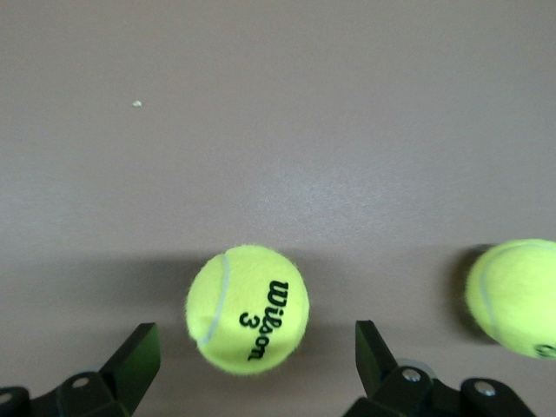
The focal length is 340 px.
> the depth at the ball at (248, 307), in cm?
16.3 cm
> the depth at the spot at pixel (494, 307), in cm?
18.4 cm
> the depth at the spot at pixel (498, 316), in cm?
18.3 cm
